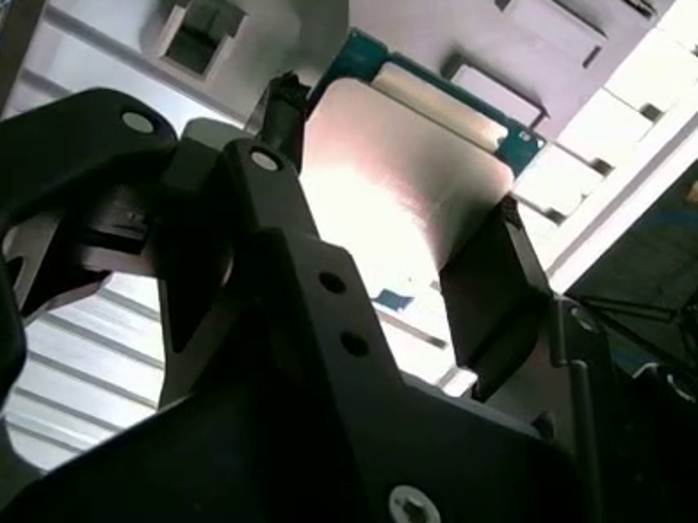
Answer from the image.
the surface at <449, 271> depth (from camera):
15.4cm
distance camera to the surface at <143, 470>:
6.5cm
the surface at <187, 54> depth:
32.6cm
the surface at <604, 70> z distance from camera:
35.8cm
